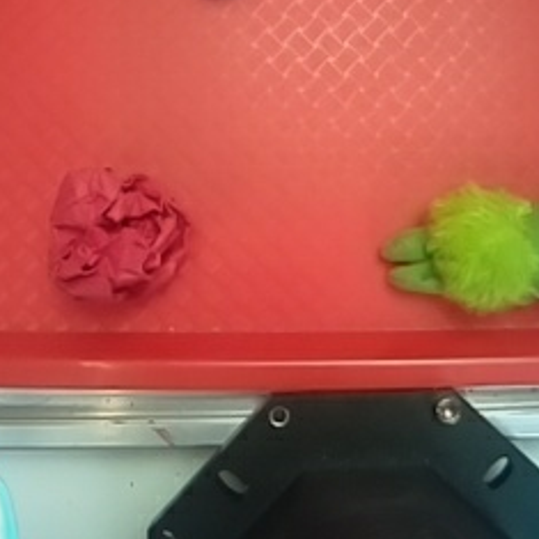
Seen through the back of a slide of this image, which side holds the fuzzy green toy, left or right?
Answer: Left.
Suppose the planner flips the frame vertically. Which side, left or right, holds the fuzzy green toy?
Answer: Right.
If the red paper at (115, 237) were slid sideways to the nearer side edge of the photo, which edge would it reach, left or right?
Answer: Left.
